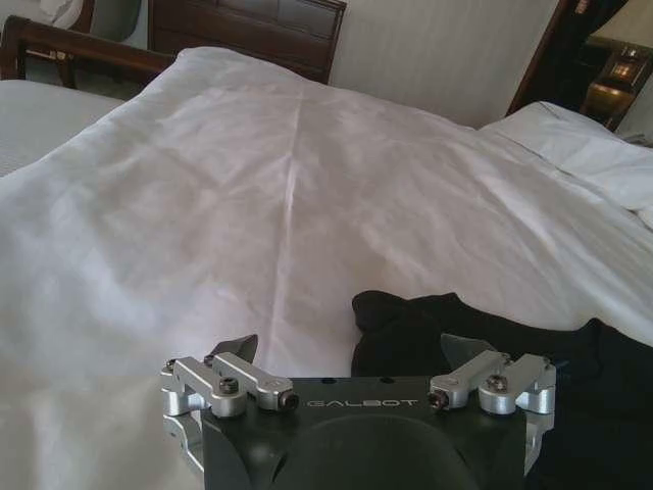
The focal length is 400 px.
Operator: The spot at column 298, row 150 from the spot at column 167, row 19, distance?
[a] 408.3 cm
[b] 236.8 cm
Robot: [b]
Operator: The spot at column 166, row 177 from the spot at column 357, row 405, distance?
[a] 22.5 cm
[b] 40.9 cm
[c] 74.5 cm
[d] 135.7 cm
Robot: [b]
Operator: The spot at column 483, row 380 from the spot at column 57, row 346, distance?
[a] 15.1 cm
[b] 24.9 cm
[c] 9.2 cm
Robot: [b]
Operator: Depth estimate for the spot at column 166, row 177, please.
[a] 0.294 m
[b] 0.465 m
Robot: [b]
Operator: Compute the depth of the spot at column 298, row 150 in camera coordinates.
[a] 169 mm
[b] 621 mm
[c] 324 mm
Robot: [b]
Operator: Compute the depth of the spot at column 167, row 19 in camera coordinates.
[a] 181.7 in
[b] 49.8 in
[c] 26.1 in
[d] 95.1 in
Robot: [d]
